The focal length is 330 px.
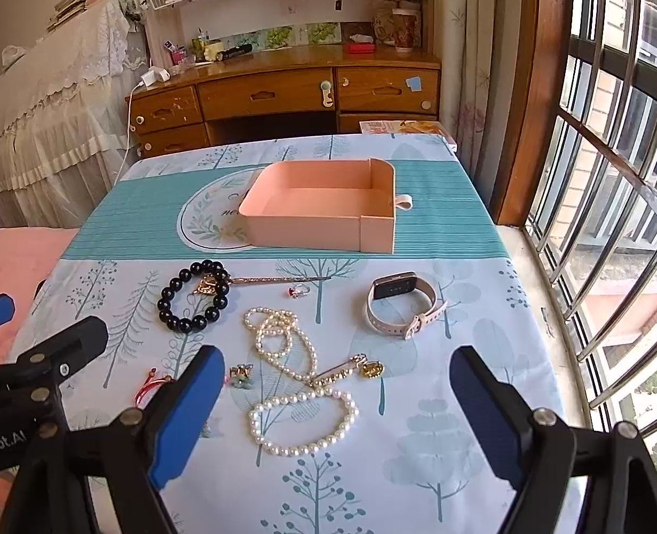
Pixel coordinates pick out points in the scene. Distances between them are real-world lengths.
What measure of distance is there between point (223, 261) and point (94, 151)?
3.950ft

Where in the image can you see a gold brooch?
(352, 370)

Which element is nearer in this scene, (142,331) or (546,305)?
(142,331)

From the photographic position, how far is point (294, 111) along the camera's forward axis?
102.7 centimetres

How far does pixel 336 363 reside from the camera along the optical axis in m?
0.272

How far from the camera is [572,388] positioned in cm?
53.3

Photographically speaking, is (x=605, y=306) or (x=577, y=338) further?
(x=605, y=306)

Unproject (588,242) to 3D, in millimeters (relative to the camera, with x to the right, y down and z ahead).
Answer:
(1096, -97, 1056)

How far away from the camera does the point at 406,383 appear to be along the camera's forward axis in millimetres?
253

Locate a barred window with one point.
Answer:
(656, 213)

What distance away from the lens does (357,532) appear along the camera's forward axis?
172 millimetres

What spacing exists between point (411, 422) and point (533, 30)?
0.839 m

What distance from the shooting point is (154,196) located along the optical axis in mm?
508

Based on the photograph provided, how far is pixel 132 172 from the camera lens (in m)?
0.597

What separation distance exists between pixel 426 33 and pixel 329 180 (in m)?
1.027

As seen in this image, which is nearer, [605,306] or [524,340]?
[524,340]

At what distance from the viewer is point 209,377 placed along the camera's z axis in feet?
0.344

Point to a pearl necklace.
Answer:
(301, 399)

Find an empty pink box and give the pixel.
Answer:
[320, 207]

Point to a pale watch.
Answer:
(403,304)

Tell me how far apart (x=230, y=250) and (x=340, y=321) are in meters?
0.172

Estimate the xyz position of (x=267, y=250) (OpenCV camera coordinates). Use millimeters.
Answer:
(-73, -20, 382)

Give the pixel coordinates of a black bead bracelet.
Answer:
(195,296)
